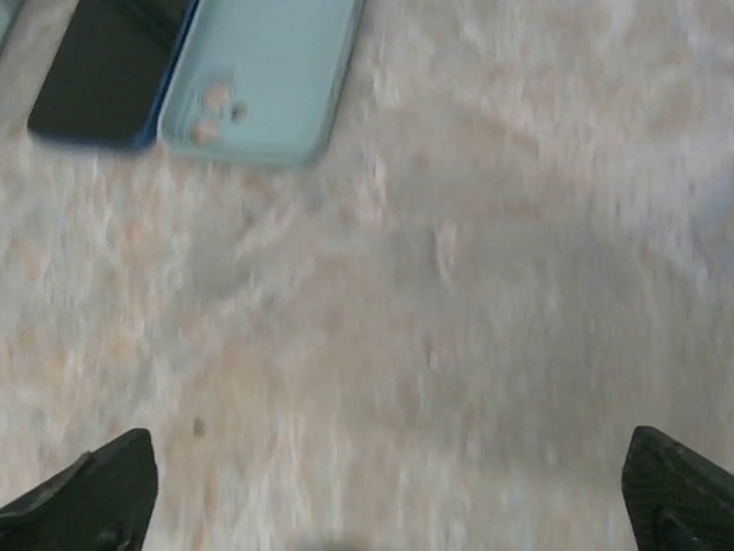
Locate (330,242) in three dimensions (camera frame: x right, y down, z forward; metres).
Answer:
(-0.014, -0.012, 0.207)

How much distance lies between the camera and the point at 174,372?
0.686 ft

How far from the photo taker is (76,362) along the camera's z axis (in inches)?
8.74

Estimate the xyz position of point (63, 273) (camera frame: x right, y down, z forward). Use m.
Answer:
(-0.130, -0.001, 0.237)

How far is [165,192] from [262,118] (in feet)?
0.17

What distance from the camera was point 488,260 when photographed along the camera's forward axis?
0.19 m

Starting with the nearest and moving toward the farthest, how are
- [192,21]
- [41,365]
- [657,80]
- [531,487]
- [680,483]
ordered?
[680,483] < [531,487] < [657,80] < [41,365] < [192,21]

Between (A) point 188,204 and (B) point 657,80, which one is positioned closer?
(B) point 657,80

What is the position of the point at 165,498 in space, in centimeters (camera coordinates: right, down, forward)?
(-7.1, 7.9, 19.6)

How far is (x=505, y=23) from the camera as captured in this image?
0.21 metres

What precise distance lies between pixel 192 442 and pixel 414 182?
125 mm

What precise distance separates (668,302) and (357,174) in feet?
0.39

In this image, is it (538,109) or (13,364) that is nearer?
(538,109)

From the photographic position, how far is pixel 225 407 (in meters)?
0.20

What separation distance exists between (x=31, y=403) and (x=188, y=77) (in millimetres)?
152

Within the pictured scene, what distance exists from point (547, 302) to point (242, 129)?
0.468 feet

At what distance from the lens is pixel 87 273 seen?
23.3 centimetres

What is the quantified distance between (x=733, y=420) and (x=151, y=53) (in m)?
0.27

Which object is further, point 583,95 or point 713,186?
point 583,95

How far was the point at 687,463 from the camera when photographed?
0.08 meters

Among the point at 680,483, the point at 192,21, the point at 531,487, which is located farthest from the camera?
the point at 192,21

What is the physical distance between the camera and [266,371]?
0.20 meters

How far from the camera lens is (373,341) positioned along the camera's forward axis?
192 mm
